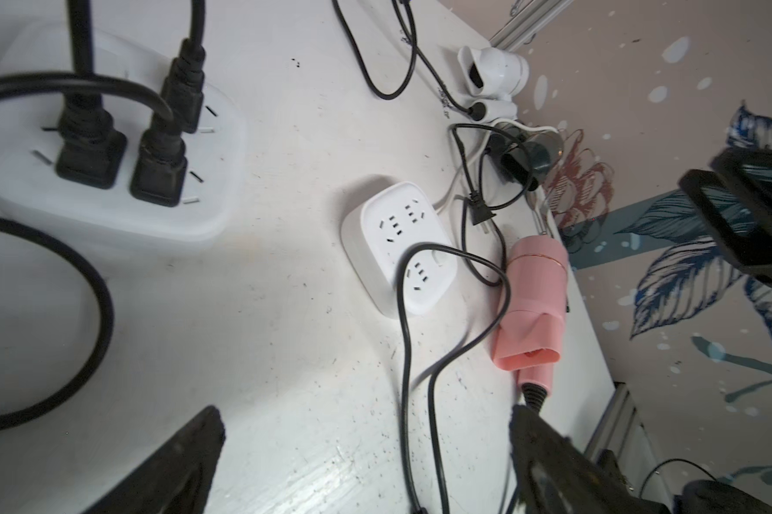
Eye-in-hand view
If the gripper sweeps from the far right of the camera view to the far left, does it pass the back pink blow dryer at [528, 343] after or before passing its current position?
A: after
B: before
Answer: B
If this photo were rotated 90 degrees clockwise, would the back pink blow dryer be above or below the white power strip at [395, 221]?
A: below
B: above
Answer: A
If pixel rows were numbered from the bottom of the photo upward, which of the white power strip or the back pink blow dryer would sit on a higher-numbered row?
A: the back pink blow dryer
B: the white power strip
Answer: B
